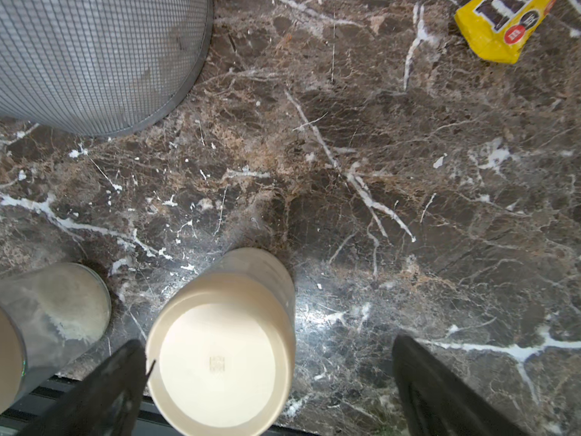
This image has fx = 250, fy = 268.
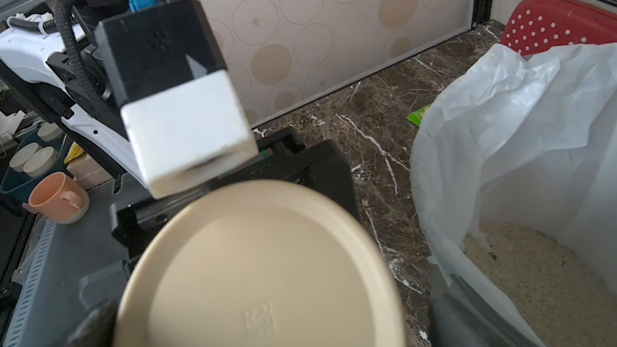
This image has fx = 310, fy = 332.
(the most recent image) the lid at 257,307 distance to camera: 8 cm.
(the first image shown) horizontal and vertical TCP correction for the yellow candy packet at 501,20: Right by 18 cm, then up by 12 cm.
